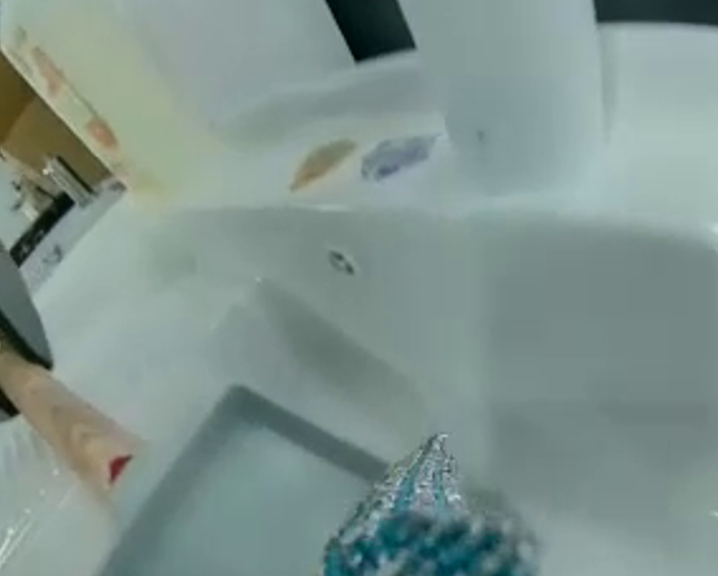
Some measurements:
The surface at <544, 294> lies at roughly 12.5 centimetres from the camera.
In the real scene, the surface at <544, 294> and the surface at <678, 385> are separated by 5.8 centimetres, point to point.
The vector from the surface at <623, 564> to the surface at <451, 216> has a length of 16.9 centimetres.
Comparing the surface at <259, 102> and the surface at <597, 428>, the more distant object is the surface at <259, 102>.
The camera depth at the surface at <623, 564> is 11.4 centimetres.
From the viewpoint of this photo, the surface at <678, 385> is 10.1 centimetres away.
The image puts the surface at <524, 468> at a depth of 17.4 centimetres.
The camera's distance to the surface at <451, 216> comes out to 13.6 centimetres.
